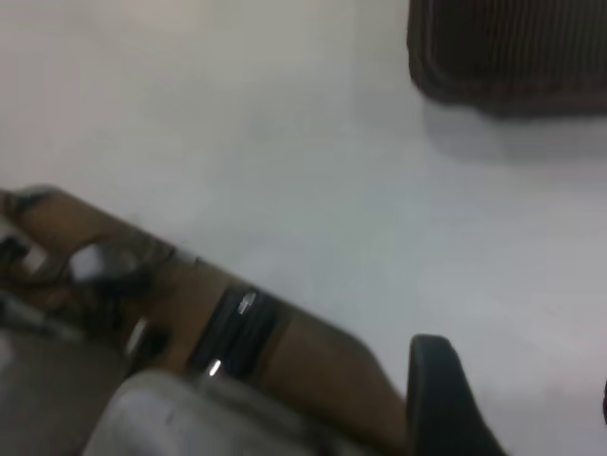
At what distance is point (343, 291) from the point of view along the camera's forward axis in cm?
42.4

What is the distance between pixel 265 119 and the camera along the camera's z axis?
485 millimetres

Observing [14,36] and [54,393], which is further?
[54,393]

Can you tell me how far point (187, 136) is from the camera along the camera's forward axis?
1.659 ft

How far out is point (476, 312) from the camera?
39.1 centimetres

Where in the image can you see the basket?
[507,52]

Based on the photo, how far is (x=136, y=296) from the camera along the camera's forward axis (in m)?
1.465

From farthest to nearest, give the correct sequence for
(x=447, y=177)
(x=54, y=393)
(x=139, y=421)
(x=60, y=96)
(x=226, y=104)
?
(x=54, y=393)
(x=139, y=421)
(x=60, y=96)
(x=226, y=104)
(x=447, y=177)

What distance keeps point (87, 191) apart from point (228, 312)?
0.824m

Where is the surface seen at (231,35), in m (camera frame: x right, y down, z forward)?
(-0.059, -0.176, 0.517)

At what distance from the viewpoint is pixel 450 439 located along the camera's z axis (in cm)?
8.6

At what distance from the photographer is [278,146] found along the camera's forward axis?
1.558 feet

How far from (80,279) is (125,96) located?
999mm

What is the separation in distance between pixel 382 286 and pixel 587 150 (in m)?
0.168

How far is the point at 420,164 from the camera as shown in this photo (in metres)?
0.434

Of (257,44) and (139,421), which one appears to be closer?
(257,44)

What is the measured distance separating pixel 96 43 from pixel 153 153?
143 mm

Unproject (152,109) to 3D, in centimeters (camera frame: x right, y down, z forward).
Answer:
(-13.2, -11.2, 52.5)
